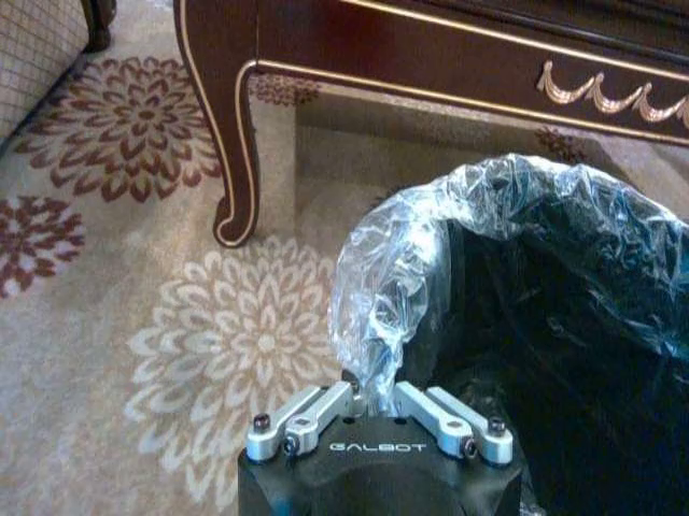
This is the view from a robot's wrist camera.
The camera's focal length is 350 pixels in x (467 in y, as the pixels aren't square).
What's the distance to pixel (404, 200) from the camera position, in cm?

About 20.4 cm

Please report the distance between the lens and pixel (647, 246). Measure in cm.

About 20.0 cm

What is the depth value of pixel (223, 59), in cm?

About 54.9 cm

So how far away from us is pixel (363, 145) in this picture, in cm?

About 108.8 cm

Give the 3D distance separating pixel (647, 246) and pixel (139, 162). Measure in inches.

About 37.4 in

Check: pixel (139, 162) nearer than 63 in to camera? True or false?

True

